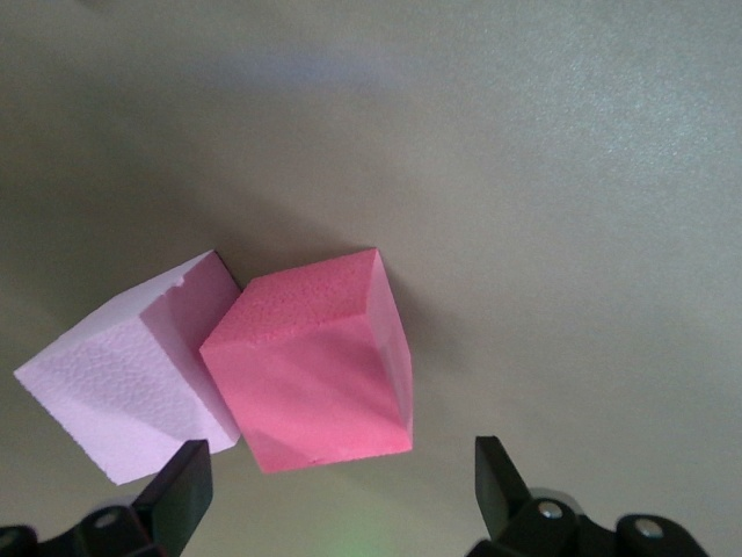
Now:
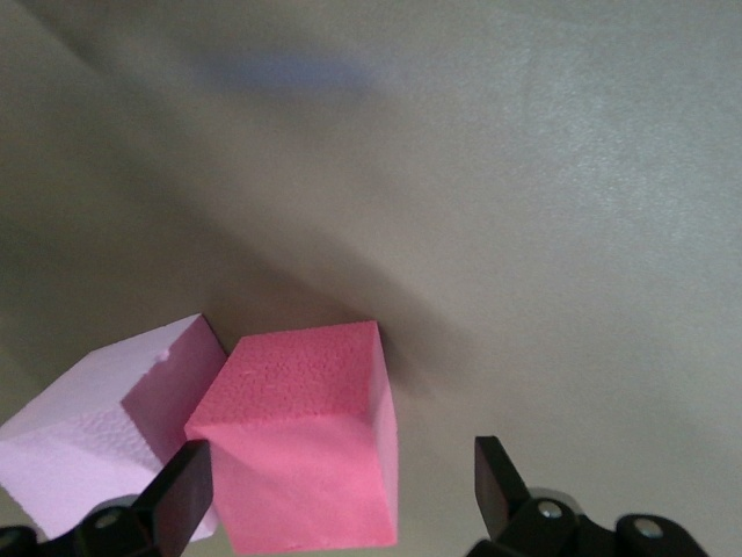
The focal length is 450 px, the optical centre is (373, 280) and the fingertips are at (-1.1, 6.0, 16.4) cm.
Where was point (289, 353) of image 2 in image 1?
[295, 283]
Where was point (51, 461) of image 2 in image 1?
[83, 378]
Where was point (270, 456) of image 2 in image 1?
[281, 368]
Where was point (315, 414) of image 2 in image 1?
[317, 323]
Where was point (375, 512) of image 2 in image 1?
[388, 419]
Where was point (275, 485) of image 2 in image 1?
[289, 396]
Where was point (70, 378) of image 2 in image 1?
[95, 314]
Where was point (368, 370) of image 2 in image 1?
[367, 284]
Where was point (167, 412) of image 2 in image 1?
[185, 331]
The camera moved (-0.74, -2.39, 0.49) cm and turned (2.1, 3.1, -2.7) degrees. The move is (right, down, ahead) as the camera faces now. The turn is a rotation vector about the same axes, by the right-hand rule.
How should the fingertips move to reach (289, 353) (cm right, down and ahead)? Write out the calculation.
Match in image 1: (295, 283)
Lens distortion: small
Corrected for the turn = (295, 283) rotated by (-2.1, -3.1, 2.7) degrees = (269, 295)
Disparity in y = 295 - 353 = -58 px
Pixels from centre = 295 - 280 = 15 px
Depth = (focal length * move down - pixels from centre * move ahead) / disparity = (450 * (-2.39) - 15 * 0.49) / (-58) = (-1075.5 - 7.35) / (-58) = -1082.85 / (-58) = 18.7 cm
Right of the camera = (x - centre x) * depth / focal length = (289 - 373) * 18.7 / 450 = -3.5 cm
Down from the camera = (y - centre y) * depth / focal length = (353 - 280) * 18.7 / 450 = 3.0 cm
From the fingertips = (right, down, depth) - fingertips = (-3.5, 3.0, 18.7) - (-1.1, 6.0, 16.4) = (-2.4, -3.0, 2.3) cm
Is that point where the fingertips would close? no
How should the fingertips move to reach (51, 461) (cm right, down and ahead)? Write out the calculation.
Match in image 1: (83, 378)
Lens distortion: small
Corrected for the turn = (83, 378) rotated by (-2.1, -3.1, 2.7) degrees = (40, 384)
Disparity in y = 384 - 461 = -77 px
Pixels from centre = 384 - 280 = 104 px
Depth = (focal length * move down - pixels from centre * move ahead) / disparity = (450 * (-2.39) - 104 * 0.49) / (-77) = (-1075.5 - 50.96) / (-77) = -1126.46 / (-77) = 14.6 cm
Right of the camera ≈ -10.6 cm
Down from the camera ≈ 6.0 cm
From the fingertips = (right, down, depth) - fingertips = (-10.6, 6.0, 14.6) - (-1.1, 6.0, 16.4) = (-9.5, 0.0, -1.8) cm
Is that point where the fingertips would close? no
